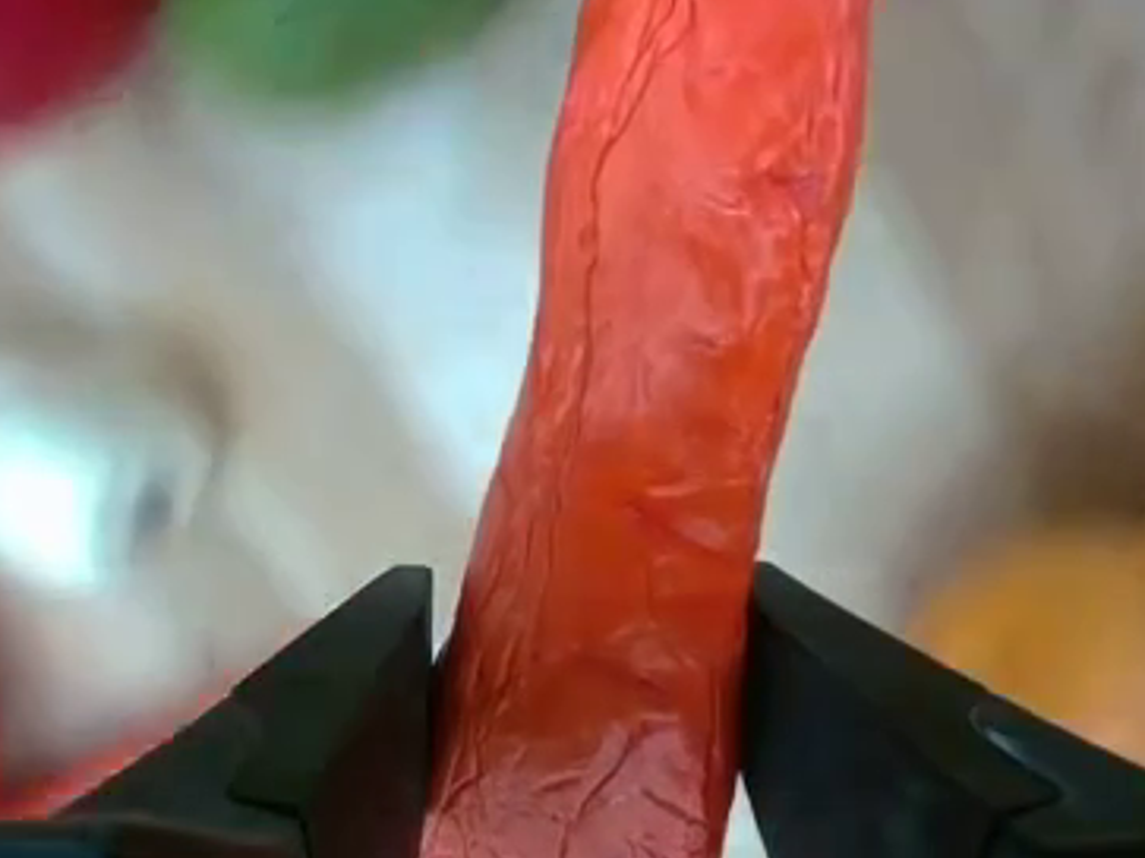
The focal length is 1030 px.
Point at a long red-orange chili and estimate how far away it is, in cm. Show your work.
Location: (711, 115)
Endpoints: (521, 404), (775, 455)
Size in pixels = √((775 − 521)² + (455 − 404)²) = 259 px
Physical size ≈ 2.2 cm
Distance from the camera = focal length × physical size ÷ size in pixels = 1030 × 2.2 ÷ 259 = 8.7 cm
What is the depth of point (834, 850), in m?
0.079
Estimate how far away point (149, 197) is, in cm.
18.3
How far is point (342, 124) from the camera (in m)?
0.169
